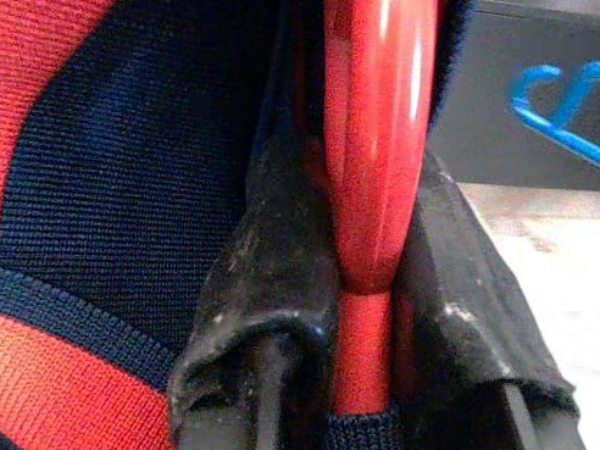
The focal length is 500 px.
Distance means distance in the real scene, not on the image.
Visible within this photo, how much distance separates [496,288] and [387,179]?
0.019 metres

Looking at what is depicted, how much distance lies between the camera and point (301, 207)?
0.211 feet

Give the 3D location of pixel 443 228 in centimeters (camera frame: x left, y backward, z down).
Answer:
(-1.8, -6.1, 0.0)

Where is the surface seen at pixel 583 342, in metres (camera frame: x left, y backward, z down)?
(-0.532, -0.894, 0.220)

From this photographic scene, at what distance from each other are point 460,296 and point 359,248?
0.043ft

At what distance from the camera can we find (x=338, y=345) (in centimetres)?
6.3

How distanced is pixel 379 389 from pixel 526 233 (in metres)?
0.983

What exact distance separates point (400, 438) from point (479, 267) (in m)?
0.024

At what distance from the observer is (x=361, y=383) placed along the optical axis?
2.56 inches

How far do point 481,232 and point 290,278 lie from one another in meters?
0.027

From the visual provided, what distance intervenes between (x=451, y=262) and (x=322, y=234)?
0.016 m

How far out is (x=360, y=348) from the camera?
64 millimetres

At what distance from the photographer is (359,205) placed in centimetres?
5.7

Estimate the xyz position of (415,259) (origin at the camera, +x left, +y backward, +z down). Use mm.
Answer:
(-14, -59, 4)

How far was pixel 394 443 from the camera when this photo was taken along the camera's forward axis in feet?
0.207

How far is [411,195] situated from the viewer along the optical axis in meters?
0.058

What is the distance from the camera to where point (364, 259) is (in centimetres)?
6.0

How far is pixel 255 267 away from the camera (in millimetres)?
58
